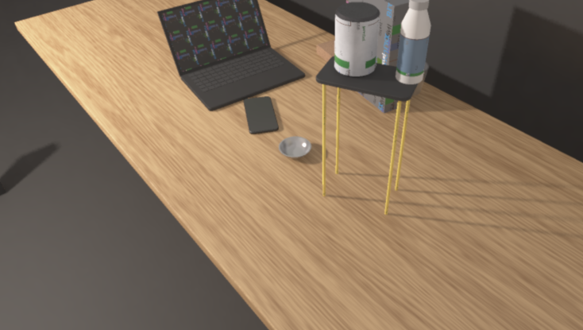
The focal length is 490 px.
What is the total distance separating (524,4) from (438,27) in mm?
311

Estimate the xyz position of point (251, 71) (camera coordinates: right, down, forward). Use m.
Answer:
(-0.117, -0.271, 1.420)

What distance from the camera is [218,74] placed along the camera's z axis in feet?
4.65

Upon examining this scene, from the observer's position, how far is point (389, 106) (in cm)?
125.6

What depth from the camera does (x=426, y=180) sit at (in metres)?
1.06

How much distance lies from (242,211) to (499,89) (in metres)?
0.94

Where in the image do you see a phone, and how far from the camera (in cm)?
(260, 115), 126.1 cm

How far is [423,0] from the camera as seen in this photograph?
0.75m

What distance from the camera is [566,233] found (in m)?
0.94

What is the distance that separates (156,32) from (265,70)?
0.49 metres

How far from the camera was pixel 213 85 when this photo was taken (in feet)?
4.50

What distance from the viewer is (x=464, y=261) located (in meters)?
0.90

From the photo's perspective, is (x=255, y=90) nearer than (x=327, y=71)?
No

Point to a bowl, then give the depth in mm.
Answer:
[295, 147], 1164 mm

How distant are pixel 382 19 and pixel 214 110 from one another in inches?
19.35

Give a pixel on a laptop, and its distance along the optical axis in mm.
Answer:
[225,48], 1465 mm

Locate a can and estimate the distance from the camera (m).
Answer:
[356,39], 0.797 m

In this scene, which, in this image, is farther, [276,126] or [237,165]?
[276,126]

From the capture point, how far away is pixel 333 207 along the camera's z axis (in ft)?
3.34

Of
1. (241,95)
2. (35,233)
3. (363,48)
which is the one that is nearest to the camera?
(363,48)

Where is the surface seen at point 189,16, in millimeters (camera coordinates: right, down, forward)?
(-293, -427, 1402)
